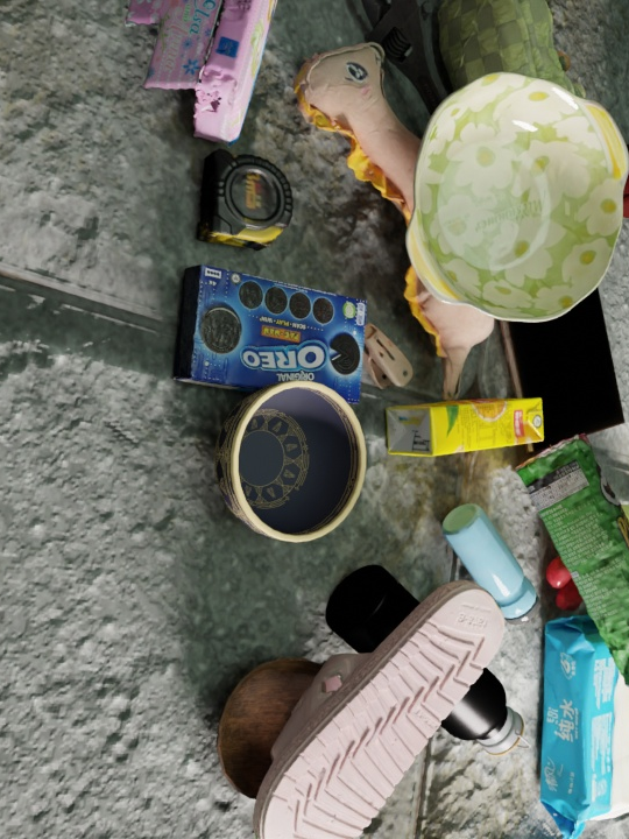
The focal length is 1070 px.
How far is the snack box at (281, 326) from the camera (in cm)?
78.7
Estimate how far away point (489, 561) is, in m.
0.91
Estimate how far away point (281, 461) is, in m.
0.73
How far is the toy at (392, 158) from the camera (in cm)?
85.4
